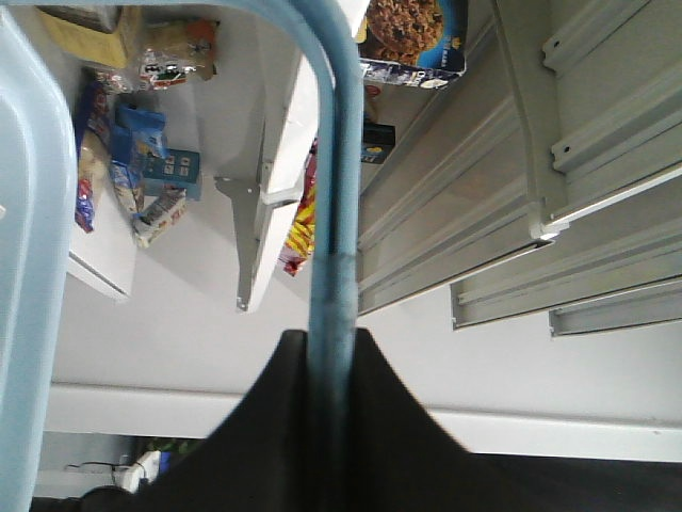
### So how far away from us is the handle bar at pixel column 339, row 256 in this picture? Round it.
11 centimeters.

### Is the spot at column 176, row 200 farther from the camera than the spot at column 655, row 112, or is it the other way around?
The spot at column 176, row 200.

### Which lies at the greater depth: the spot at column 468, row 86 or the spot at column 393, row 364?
The spot at column 393, row 364.

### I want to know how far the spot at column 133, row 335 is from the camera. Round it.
142 centimeters.

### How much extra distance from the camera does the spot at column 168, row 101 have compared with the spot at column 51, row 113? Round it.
80 centimeters.

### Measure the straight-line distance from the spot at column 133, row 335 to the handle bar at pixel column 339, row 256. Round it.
144 centimeters.

